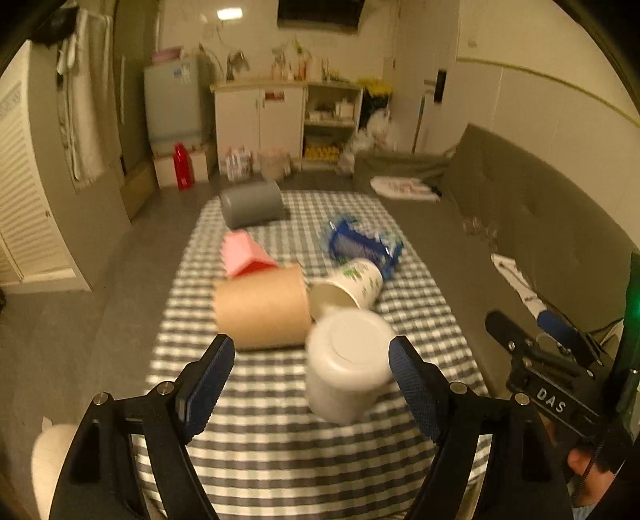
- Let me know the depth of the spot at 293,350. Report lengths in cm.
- 26.0 cm
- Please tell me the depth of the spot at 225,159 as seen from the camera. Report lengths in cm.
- 179.3 cm
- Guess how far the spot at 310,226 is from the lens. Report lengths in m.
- 0.443 m
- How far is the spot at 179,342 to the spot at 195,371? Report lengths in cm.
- 20.6 cm
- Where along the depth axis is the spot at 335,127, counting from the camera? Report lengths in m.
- 1.914 m
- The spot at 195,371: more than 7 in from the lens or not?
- no
